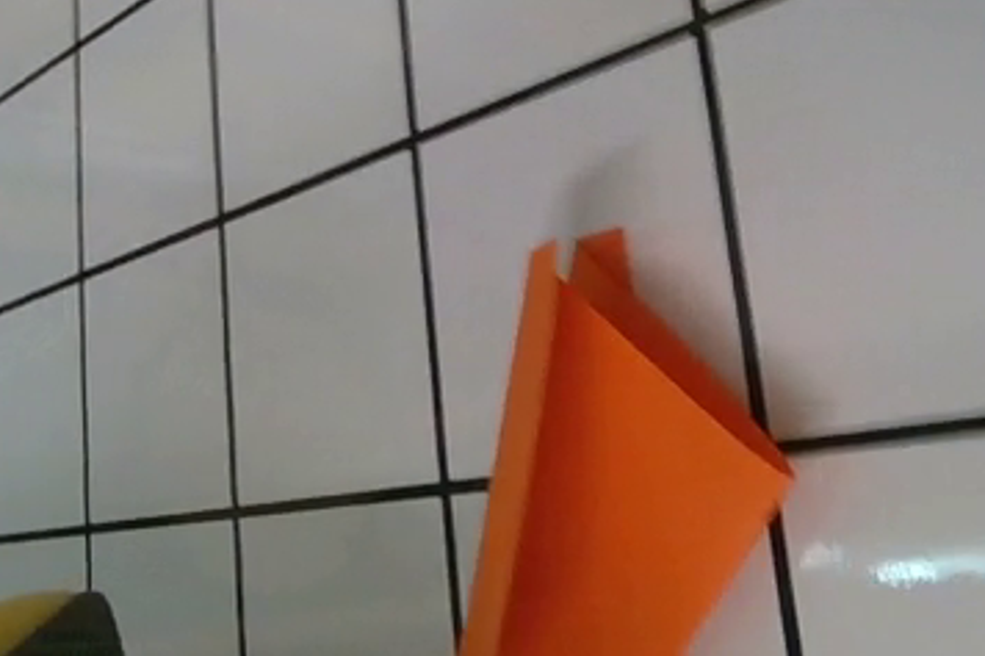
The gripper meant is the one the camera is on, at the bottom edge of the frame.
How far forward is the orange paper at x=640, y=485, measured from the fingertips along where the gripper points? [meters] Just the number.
0.121
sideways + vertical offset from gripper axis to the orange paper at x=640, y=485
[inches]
0.6 right, then 3.2 down
